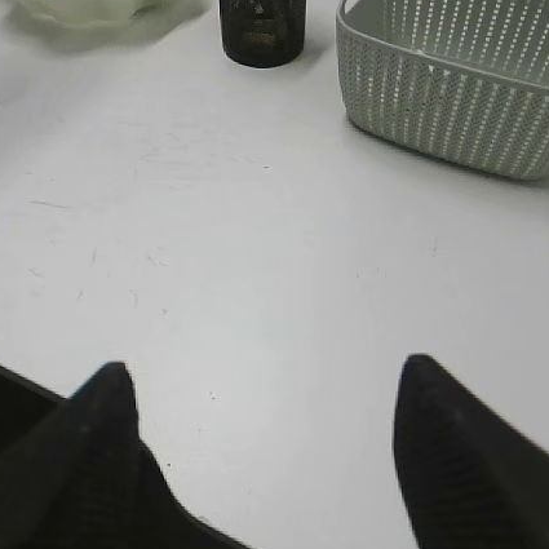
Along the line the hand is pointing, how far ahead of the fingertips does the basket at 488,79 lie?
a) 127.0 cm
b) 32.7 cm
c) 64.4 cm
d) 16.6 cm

b

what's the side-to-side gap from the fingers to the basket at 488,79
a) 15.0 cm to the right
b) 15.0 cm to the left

a

